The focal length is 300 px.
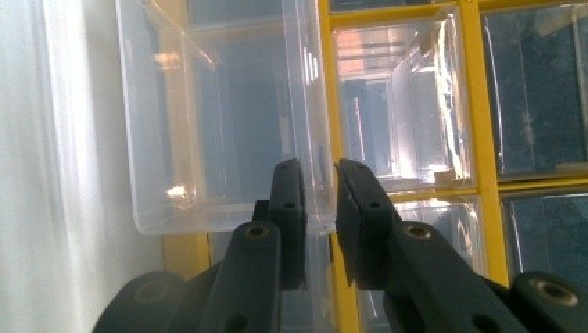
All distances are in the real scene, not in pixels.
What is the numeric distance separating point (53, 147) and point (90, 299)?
0.215 ft

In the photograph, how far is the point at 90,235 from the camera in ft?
0.43

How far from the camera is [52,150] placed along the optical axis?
0.12 meters

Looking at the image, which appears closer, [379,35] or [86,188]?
[86,188]

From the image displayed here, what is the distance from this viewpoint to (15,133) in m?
0.10

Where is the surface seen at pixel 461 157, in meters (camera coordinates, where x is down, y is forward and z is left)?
(-0.006, 0.198, -0.110)

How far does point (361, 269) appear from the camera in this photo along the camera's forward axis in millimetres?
76

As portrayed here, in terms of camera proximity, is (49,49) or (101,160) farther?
(101,160)

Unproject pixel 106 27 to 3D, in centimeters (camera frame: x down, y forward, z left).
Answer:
(-7.1, 15.2, 9.6)

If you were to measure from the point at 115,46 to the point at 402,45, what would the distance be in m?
0.18

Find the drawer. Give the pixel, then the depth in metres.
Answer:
(222, 125), 0.174 metres

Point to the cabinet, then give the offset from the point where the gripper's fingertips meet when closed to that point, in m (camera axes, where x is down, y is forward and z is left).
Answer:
[472,104], offset (-0.046, 0.079, -0.105)

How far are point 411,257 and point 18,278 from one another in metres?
0.12

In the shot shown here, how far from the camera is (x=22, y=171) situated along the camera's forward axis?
0.10 meters

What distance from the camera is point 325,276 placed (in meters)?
0.19

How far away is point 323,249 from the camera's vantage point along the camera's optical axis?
192mm

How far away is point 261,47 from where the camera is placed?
0.572 ft

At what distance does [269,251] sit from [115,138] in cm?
13.0

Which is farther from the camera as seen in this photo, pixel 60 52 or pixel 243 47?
pixel 243 47
